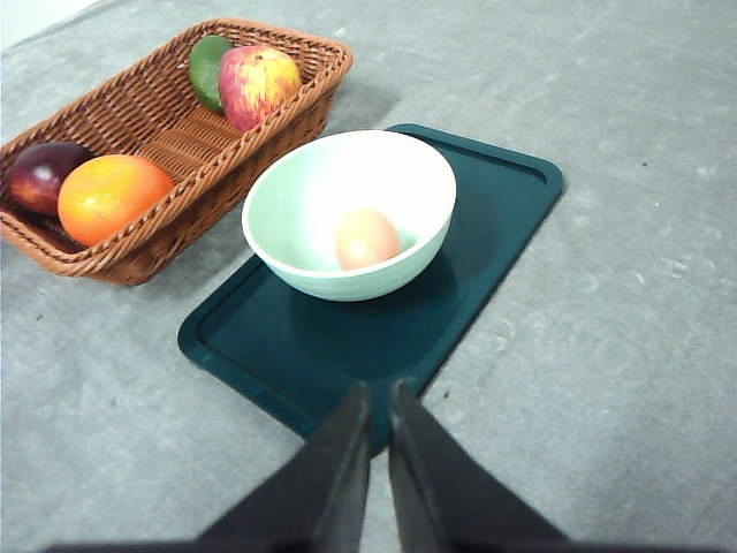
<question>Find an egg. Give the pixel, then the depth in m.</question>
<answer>(366, 239), 0.335 m</answer>
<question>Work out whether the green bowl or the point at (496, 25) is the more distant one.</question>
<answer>the point at (496, 25)</answer>
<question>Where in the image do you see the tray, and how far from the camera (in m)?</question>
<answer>(507, 186), 0.392 m</answer>
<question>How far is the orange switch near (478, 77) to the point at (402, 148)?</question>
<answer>orange switch not found</answer>
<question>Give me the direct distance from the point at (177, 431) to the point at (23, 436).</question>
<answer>about 0.100 m</answer>
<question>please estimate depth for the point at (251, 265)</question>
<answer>about 0.374 m</answer>
